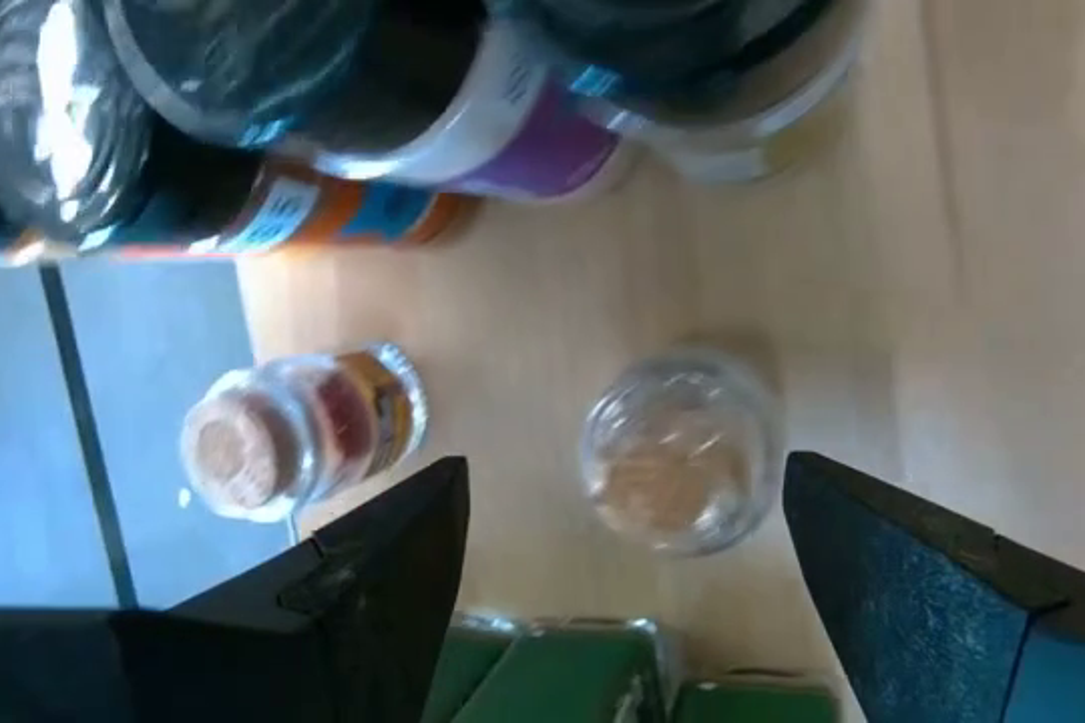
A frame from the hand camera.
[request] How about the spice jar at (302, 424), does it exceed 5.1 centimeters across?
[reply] no
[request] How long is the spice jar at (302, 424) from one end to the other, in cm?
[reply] 6.5 centimeters
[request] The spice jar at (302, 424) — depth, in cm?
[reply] 15.8 centimeters
